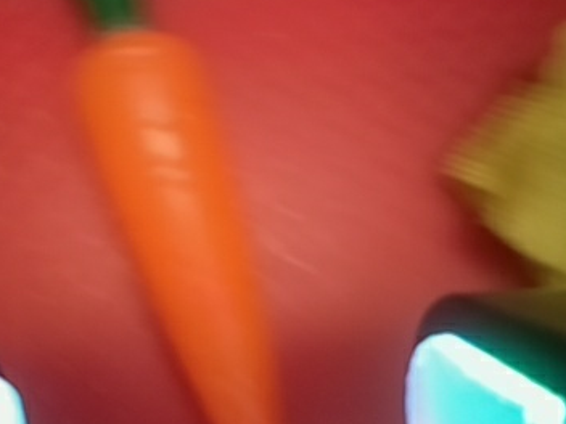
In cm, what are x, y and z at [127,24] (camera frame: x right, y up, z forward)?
(-3.4, 4.2, 11.3)

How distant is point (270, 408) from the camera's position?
111 mm

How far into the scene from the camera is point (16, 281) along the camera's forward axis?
11.0cm

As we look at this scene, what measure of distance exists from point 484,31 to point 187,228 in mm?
91

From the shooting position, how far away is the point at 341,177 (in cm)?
12.4

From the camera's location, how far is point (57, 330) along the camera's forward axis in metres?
0.110

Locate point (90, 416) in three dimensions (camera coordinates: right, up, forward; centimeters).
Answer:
(-4.0, -4.3, 10.8)

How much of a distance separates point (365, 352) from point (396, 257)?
0.022m

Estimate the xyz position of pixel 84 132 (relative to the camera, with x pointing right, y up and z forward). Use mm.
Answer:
(-44, 18, 115)

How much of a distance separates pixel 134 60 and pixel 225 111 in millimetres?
24

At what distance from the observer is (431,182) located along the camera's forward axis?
0.127m

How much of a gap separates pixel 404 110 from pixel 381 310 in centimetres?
4.7

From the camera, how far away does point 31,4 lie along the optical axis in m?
0.119

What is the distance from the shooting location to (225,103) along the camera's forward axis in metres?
0.122

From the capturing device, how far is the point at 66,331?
0.360 ft

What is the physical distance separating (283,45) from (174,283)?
62 millimetres

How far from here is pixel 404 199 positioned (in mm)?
126

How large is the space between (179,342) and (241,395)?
0.016 metres
